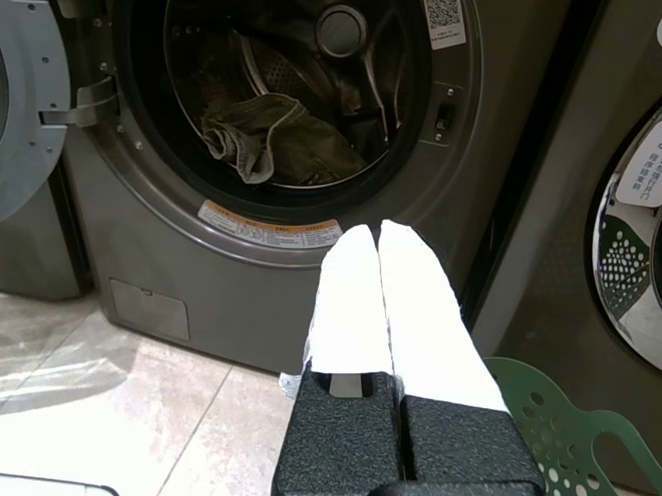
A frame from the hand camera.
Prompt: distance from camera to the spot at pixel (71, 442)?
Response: Looks like 33.2 in.

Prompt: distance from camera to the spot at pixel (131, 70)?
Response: Looks like 28.5 in.

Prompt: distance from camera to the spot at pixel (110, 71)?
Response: Looks like 28.6 in.

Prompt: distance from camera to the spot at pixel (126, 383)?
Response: Looks like 37.2 in.

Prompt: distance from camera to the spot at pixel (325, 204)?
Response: Looks like 31.0 in.

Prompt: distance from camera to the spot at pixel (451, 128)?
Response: Looks like 25.8 in.

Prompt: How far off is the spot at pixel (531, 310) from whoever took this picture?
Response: I'd estimate 28.9 in.

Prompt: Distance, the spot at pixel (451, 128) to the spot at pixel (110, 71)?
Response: Just about 19.2 in.

